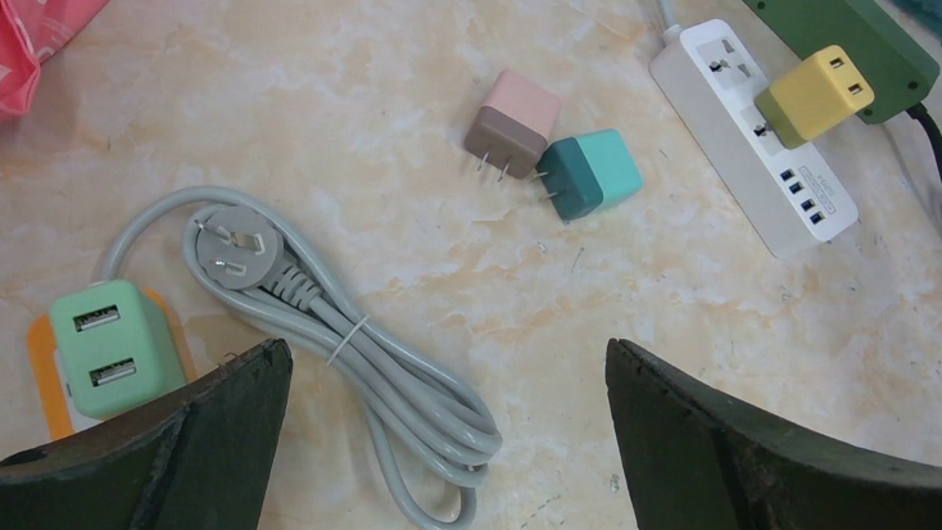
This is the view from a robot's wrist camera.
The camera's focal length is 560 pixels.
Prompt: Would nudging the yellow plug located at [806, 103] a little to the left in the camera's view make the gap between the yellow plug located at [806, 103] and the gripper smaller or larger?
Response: Smaller

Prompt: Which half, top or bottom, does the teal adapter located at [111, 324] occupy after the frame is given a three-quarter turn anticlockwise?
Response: Top

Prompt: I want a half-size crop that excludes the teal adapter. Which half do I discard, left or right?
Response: Left

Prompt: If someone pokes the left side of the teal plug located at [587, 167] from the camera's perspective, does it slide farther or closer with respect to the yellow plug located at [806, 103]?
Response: Closer

